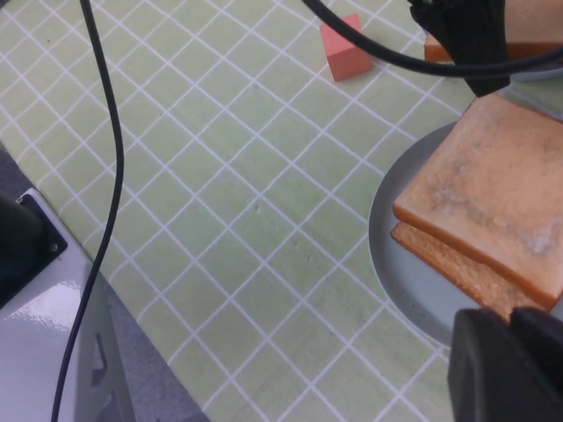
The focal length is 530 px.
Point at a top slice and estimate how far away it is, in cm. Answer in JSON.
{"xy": [516, 189], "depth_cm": 35.2}
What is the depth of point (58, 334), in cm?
45.9
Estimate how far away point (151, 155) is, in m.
0.510
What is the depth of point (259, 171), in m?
0.468
